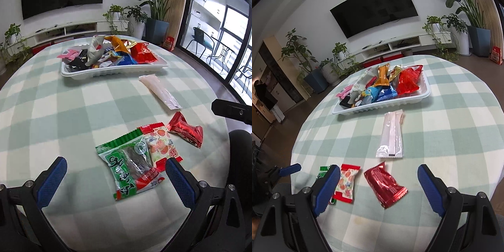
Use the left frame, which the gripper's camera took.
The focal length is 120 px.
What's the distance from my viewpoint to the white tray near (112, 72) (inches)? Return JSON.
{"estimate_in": 9.9}

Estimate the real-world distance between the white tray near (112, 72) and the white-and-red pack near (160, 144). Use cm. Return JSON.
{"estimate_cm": 19.0}

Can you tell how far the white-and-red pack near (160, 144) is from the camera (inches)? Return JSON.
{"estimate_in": 6.1}

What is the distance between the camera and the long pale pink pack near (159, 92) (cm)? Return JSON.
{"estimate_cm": 22.4}

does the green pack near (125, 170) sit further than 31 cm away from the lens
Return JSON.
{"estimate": false}

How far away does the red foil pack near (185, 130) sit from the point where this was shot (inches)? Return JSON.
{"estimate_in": 7.1}

